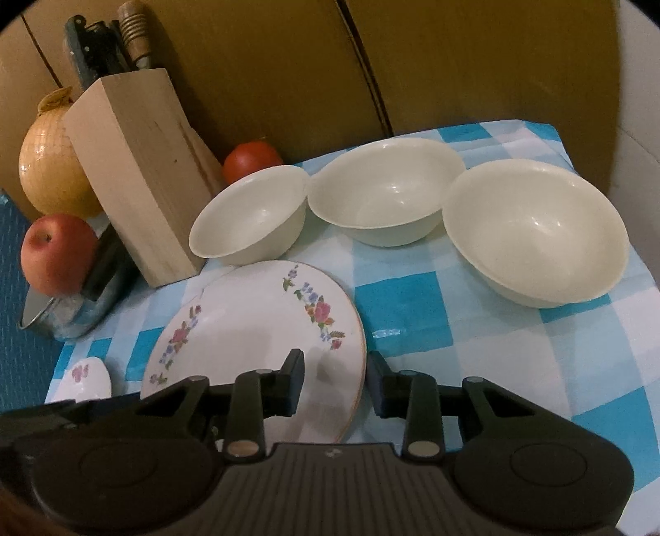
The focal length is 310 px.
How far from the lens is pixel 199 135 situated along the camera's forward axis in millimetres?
323

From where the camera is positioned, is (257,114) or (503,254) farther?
(257,114)

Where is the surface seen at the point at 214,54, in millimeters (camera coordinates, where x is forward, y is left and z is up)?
(247, 131, 254)

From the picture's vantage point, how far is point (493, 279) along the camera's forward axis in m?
0.13

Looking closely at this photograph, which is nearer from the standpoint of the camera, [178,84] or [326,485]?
[326,485]

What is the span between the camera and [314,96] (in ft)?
0.97

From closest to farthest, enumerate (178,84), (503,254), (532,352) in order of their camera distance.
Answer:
(532,352) < (503,254) < (178,84)

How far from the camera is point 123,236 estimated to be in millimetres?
251

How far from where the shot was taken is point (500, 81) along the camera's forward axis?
256 millimetres

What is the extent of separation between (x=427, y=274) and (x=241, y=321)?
0.13 m

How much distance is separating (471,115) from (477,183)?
199mm

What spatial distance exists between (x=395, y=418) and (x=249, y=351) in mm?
94

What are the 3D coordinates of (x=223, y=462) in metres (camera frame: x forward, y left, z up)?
(0.053, 0.023, -0.036)

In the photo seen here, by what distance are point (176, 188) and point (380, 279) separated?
0.690 feet

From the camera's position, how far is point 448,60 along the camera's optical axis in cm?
24.9

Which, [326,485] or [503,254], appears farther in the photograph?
[503,254]

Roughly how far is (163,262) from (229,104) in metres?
0.20

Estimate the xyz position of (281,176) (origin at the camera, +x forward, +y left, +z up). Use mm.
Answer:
(265, 48, 99)

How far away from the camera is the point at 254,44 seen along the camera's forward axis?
0.24 meters

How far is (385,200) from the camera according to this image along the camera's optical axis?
241mm

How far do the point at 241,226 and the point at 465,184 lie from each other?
0.20 metres

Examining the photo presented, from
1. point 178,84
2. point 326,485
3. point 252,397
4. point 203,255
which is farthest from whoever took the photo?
point 178,84

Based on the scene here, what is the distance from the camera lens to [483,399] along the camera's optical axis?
0.07m
